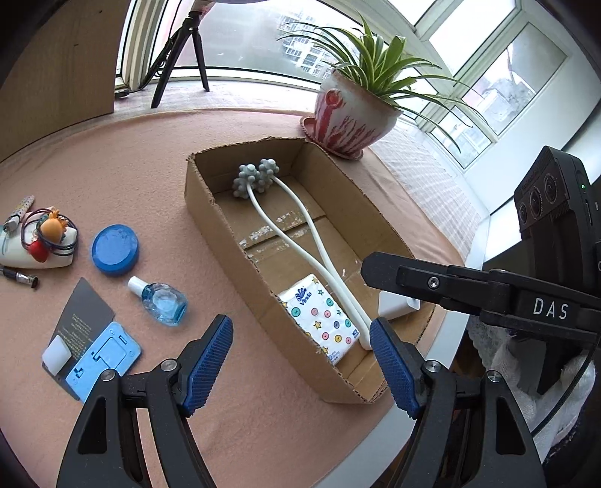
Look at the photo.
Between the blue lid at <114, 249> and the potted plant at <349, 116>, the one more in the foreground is the blue lid.
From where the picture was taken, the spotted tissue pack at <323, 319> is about 182 mm away.
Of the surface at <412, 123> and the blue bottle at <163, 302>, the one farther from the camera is the surface at <412, 123>.
